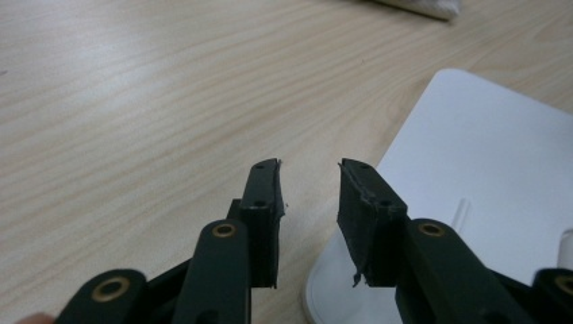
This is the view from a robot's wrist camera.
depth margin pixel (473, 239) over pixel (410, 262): 6.0 centimetres
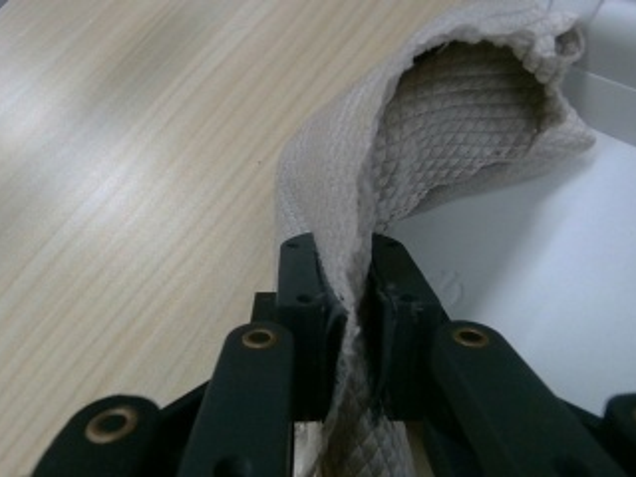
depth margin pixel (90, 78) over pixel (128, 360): 8.5 centimetres
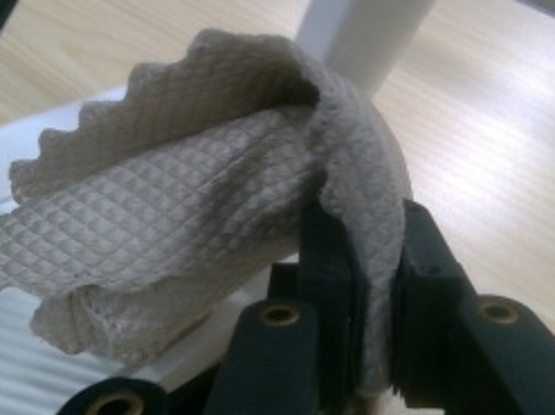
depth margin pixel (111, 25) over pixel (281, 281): 19.6 centimetres
